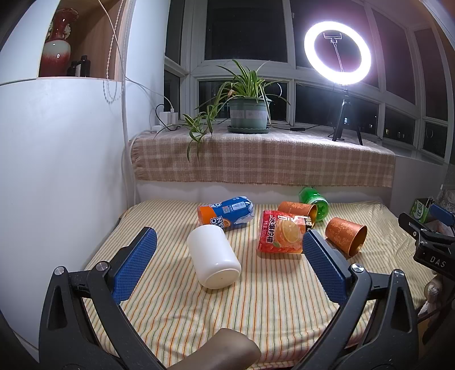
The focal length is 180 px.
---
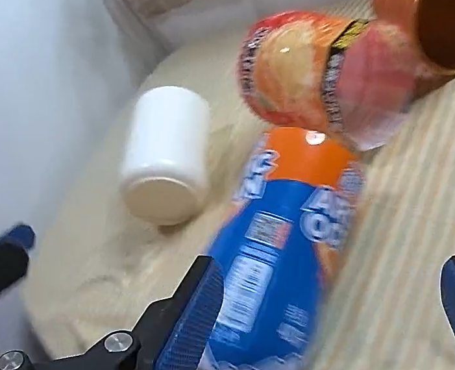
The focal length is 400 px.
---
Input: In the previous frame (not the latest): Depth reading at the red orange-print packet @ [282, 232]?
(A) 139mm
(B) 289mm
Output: B
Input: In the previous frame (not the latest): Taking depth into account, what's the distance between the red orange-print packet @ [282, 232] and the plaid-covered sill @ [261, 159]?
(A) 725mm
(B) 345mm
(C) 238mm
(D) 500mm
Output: C
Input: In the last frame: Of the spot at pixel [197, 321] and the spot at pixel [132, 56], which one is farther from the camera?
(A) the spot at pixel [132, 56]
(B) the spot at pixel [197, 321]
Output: A
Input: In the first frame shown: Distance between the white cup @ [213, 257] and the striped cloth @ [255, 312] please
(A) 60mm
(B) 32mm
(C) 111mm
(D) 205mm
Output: C
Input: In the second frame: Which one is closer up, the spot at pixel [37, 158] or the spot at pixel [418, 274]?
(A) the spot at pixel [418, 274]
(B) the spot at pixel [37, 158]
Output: A
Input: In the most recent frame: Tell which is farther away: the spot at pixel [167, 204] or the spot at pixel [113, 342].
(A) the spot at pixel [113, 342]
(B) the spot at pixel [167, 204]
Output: B
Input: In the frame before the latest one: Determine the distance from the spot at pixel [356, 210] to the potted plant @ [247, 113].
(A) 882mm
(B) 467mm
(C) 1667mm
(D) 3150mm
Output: B
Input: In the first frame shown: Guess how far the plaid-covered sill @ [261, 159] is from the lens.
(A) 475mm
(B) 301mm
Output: A
